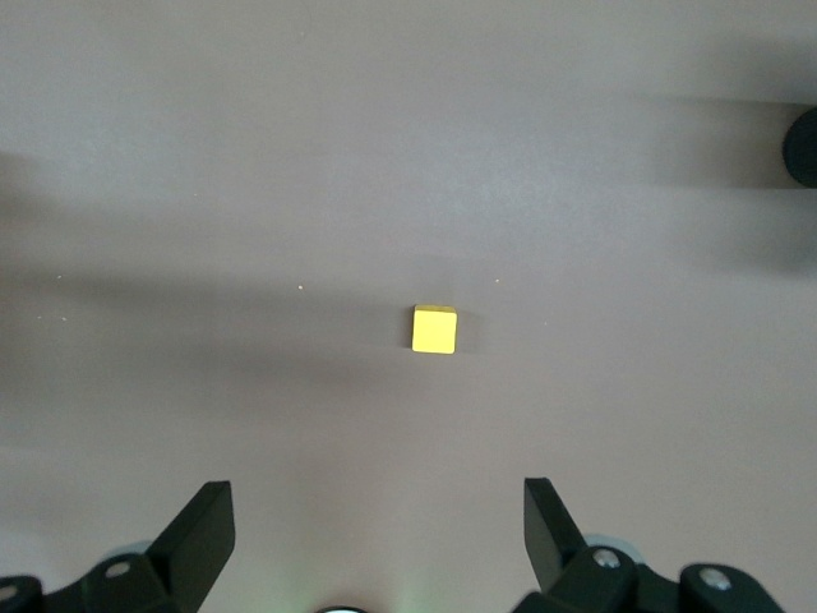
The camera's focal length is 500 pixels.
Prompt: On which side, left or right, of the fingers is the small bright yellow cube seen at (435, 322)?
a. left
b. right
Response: b.

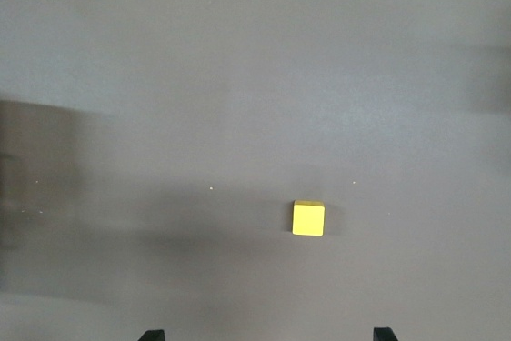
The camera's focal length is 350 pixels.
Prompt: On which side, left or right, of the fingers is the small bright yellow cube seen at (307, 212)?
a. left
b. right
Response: b.

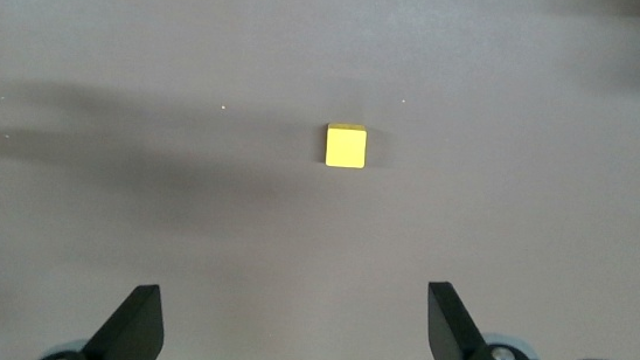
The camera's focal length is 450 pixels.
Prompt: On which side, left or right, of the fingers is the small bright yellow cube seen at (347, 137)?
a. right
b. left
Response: a.

